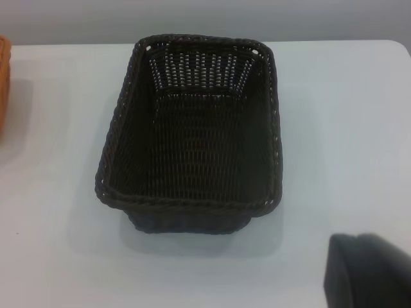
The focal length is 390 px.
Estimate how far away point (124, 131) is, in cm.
46.6
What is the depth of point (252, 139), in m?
0.522
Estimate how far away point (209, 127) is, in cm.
57.9
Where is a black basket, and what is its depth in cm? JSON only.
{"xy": [193, 131], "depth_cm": 57.4}
